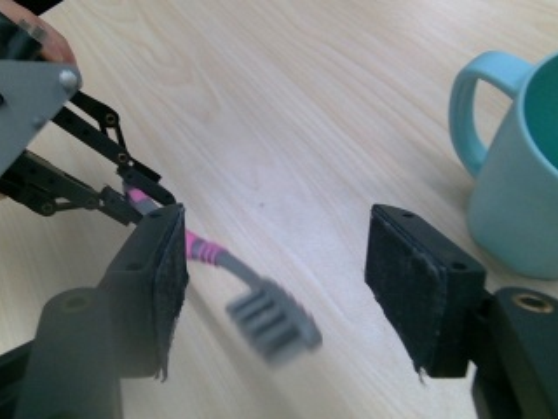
In this photo, does the teal mug at (546, 175) lie less than 30 cm from the point the shot was taken from? Answer yes or no.
yes
Is the spot at pixel (414, 178) nearer the camera than the spot at pixel (25, 157) is? Answer yes or no.
no
Depth-wise, the spot at pixel (238, 61) or the spot at pixel (489, 220): which comes first?
The nearer one is the spot at pixel (489, 220).
is the camera less than 50 cm away from the spot at pixel (295, 269)
Answer yes or no.
yes
Looking at this photo, what's the depth of the spot at pixel (553, 61)? In cm, please.
Around 17.7 cm.
What depth would a depth sensor at the camera report for the spot at pixel (178, 126)? In cm, please.
That's 32.2 cm.
Next, the distance between the spot at pixel (178, 126) and the teal mug at (546, 175). In cm, please.
About 25.9 cm apart.
What's the as-the-crow-flies distance from the spot at pixel (414, 178) to the spot at pixel (238, 61)? In cm, please.
It's about 18.8 cm.
